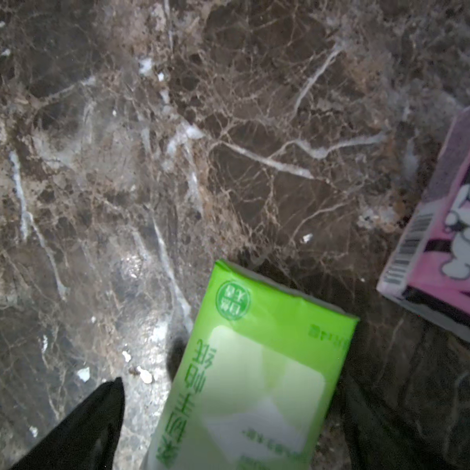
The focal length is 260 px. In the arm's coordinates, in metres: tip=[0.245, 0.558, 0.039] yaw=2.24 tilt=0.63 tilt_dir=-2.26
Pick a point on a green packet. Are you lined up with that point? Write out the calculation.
Green packet: pixel (254, 382)
Where the gripper would land if lowered straight down: (230, 392)
Gap right in the picture ≈ 0.009 m
Gap up in the picture ≈ 0.007 m
Picture right, in the arm's axes = (cos(yaw), sin(yaw)) = (cos(2.24), sin(2.24)) = (-0.620, 0.784)
Picture up, in the arm's axes = (-sin(yaw), cos(yaw)) = (-0.784, -0.620)
Move = gap right × picture right + gap up × picture up = 0.009 × (-0.620, 0.784) + 0.007 × (-0.784, -0.620) = (-0.011, 0.003) m
Target = tip + move = (0.245, 0.558) + (-0.011, 0.003) = (0.234, 0.561) m
Length of the move = √((-0.011)² + 0.003²) = 0.011 m
Lined up (within 0.02 m)? 0.011 < 0.02, so yes
